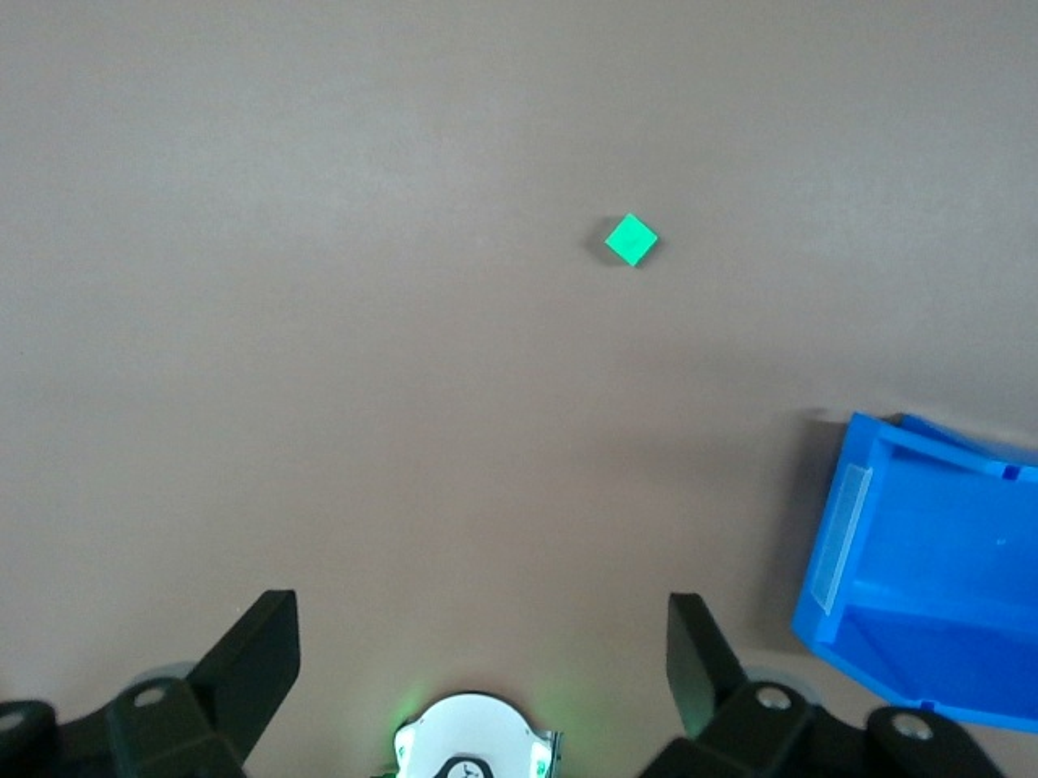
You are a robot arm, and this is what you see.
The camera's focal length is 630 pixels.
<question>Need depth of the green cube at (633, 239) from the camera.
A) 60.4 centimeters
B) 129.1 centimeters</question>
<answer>A)</answer>
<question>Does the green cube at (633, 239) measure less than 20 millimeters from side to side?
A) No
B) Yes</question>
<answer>A)</answer>
